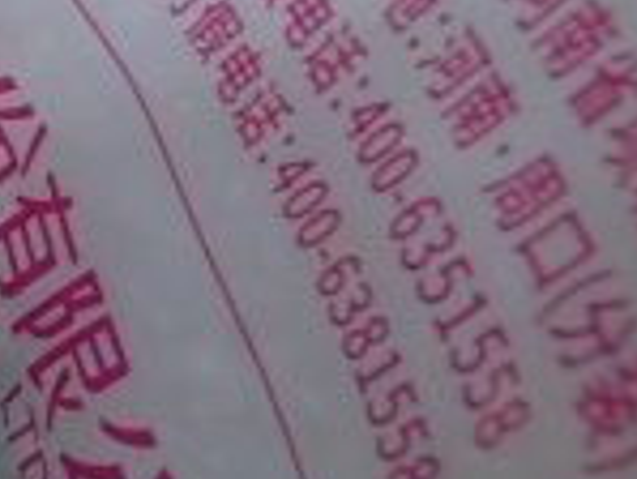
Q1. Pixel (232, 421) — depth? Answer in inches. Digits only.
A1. 2.4

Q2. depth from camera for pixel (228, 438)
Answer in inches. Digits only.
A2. 2.4

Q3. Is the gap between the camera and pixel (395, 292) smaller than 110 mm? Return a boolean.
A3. true

